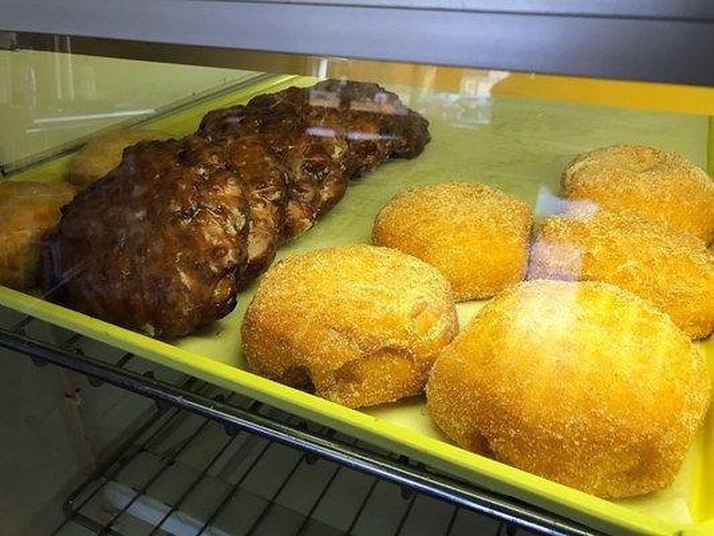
Q: So is the spot at x=99, y=141 further from the camera than 30 centimeters, would you say? Answer yes or no.
A: yes
Q: How far from the camera would you say the round powdered donut located at x=574, y=387 is in cm?
A: 36.5
Q: How far into the scene is the spot at x=549, y=460, counting from the camera in cm?
A: 36.4
Q: From where this photo was taken, how far away is the spot at x=649, y=56 in cm?
A: 25.0
Q: depth from camera for the spot at x=111, y=3
(in cm)
A: 28.3
Q: Estimate the real-world distance between the round powdered donut located at x=574, y=387 and the spot at x=549, y=460. (in cm)
A: 2.6
